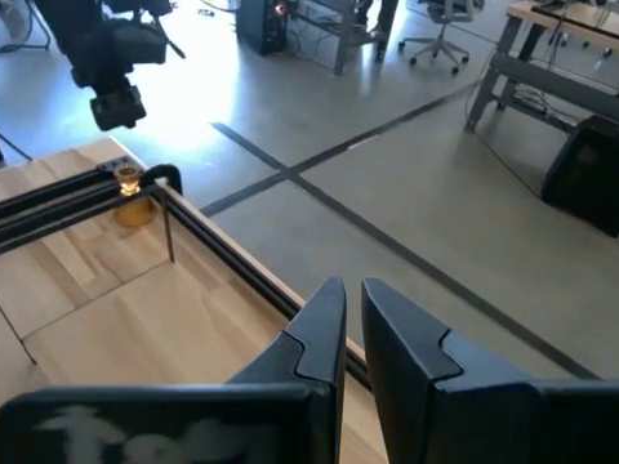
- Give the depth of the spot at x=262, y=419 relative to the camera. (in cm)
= 3.4
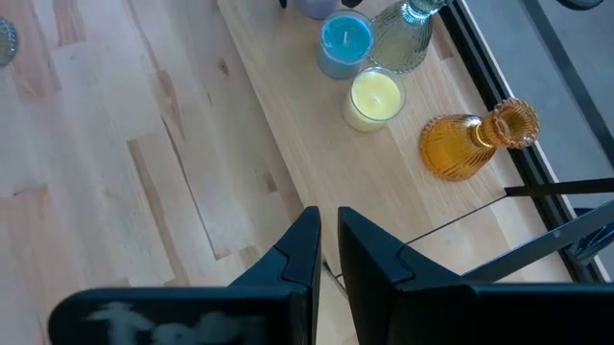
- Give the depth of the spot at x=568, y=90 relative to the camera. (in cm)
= 136.6
